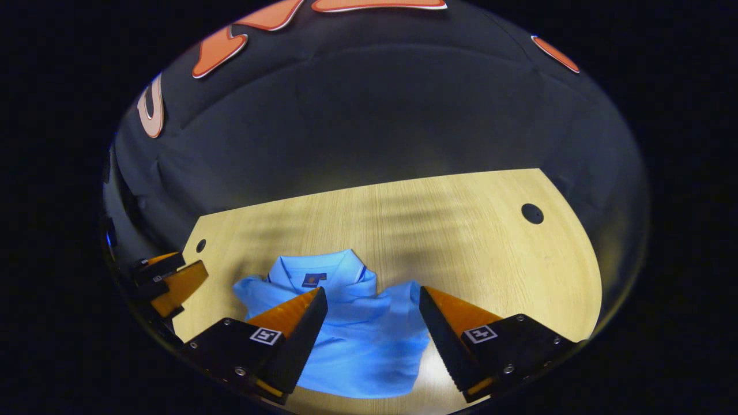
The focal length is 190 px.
> Which is nearer to us in this shot, pixel x=222, y=222 or pixel x=257, y=112?
pixel x=257, y=112
> Distance of the shirt at x=358, y=340 from the lens?
approximately 7 inches
> Say which is more distant from the camera: pixel x=222, y=234 or pixel x=316, y=91.
pixel x=222, y=234
> Give me the range from the camera to pixel x=324, y=233.
approximately 13 inches
